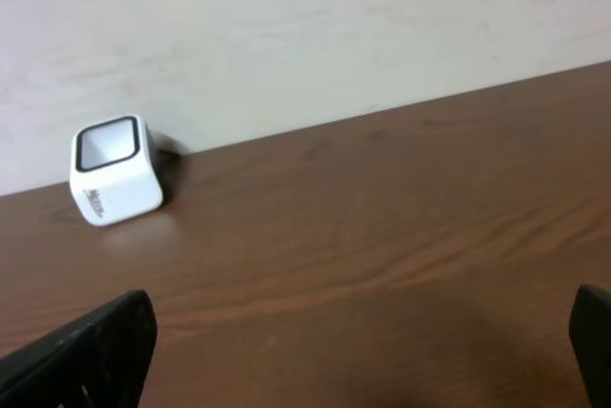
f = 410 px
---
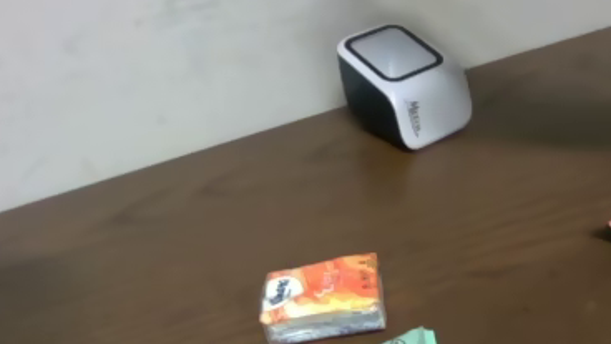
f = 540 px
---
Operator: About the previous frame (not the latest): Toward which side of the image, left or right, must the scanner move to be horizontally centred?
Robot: Right.
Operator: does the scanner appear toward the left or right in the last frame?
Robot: Right.
